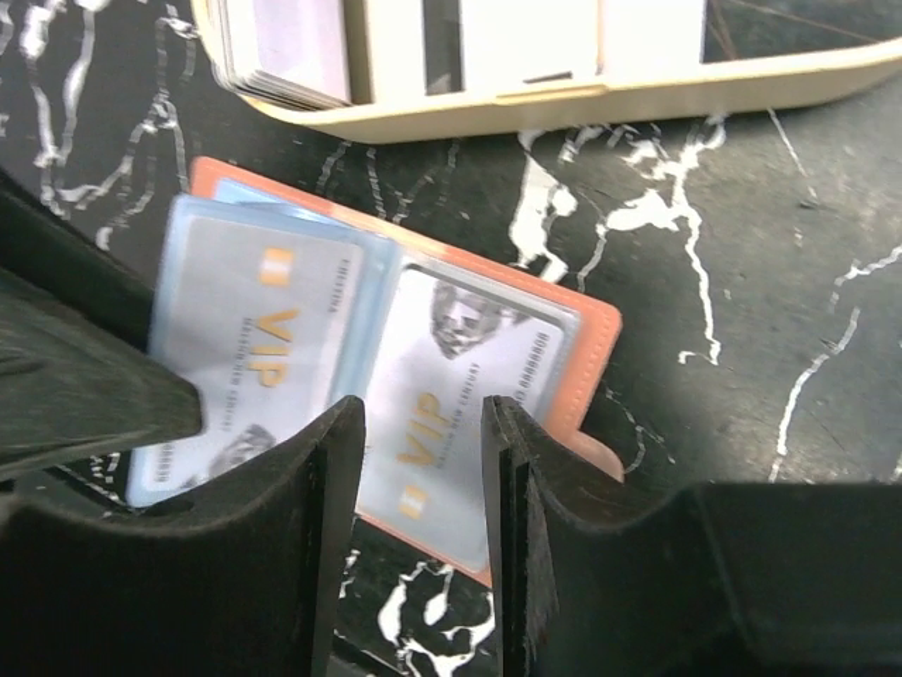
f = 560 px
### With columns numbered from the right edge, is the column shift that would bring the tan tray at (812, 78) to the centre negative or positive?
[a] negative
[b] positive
b

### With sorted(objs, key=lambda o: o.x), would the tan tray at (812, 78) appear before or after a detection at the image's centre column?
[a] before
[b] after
b

